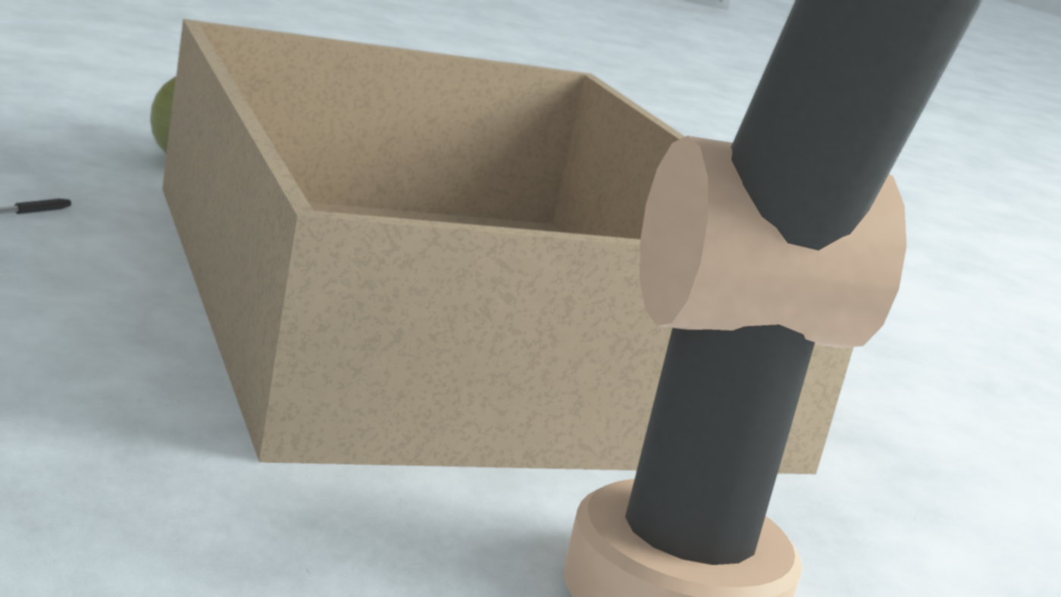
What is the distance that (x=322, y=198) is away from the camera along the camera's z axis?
105.1 centimetres

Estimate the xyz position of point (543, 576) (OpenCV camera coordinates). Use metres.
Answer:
(0.005, 0.119, 0.627)

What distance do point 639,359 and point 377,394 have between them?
0.131 m

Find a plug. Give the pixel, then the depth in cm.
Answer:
[37, 206], 92.0 cm

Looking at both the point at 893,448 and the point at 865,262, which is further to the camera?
the point at 893,448

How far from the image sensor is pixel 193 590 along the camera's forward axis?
564 millimetres

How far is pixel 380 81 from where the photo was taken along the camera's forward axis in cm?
103.1

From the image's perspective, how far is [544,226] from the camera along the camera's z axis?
43.64 inches

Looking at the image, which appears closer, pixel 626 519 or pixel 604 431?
pixel 626 519

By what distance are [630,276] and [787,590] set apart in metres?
0.176

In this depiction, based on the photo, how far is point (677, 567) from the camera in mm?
585

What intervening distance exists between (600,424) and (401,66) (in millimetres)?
400

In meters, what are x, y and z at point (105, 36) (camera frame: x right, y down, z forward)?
(-0.413, -0.255, 1.427)

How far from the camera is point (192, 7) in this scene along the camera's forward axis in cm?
165.1

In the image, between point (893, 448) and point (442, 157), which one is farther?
point (442, 157)

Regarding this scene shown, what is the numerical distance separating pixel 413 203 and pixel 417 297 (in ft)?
1.364

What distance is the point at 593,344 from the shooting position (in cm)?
70.8

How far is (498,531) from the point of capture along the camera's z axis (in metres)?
0.656
